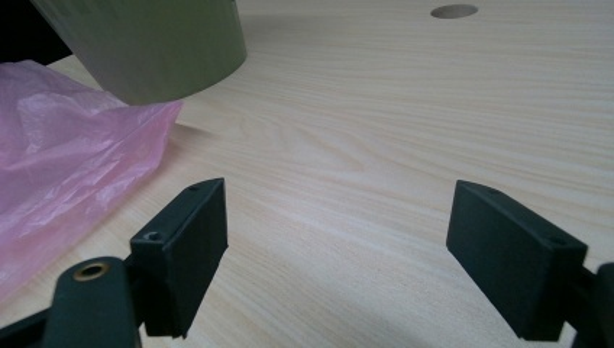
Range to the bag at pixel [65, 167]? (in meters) 0.246 meters
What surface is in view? It is a pale tabletop with a wood-grain look.
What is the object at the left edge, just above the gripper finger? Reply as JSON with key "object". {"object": "pink translucent plastic sheet or bag"}
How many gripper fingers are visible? Two gripper fingers are visible.
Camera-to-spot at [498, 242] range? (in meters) 0.078 meters
